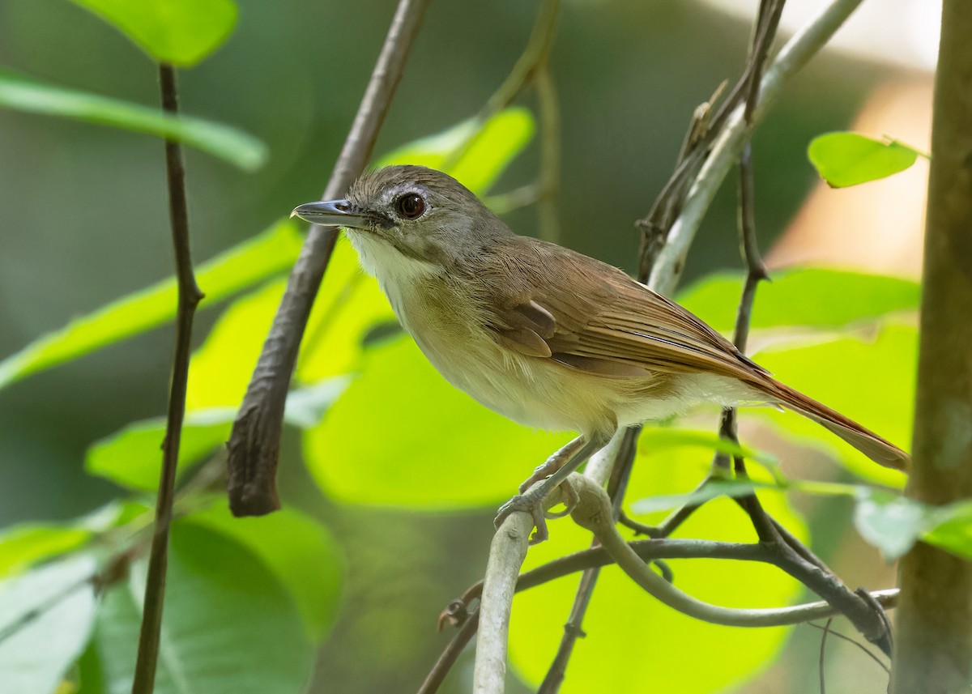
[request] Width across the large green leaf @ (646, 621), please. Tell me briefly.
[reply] 7.2 cm wide.
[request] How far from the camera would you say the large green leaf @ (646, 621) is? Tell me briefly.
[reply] 40.2 cm or so.
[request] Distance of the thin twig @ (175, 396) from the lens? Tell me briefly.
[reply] It's roughly 36.4 cm from the lens.
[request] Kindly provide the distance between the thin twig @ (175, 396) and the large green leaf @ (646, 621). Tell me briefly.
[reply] Straight line: 14.6 cm.
